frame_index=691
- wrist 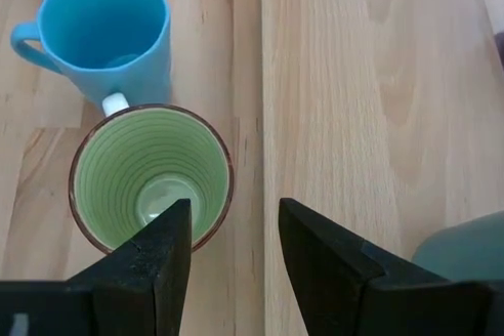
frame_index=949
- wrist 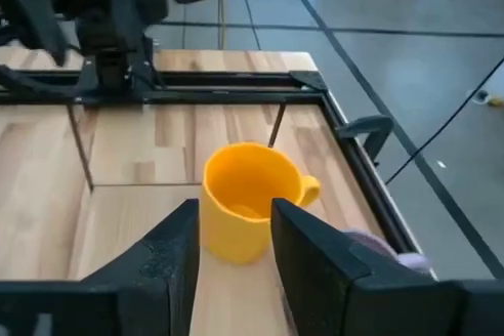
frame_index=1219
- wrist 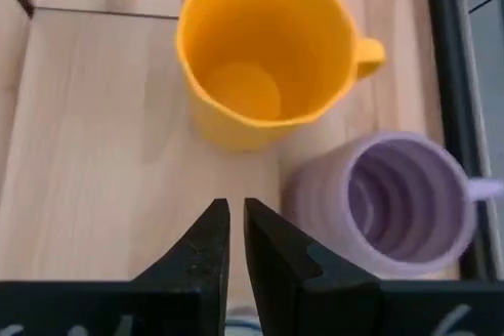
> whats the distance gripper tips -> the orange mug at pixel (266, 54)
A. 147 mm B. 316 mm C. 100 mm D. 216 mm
A
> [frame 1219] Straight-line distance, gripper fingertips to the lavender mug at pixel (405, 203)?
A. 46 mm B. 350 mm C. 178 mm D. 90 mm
C
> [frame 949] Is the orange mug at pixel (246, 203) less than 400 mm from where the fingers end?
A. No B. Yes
B
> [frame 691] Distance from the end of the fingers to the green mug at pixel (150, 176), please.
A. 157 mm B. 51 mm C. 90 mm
A
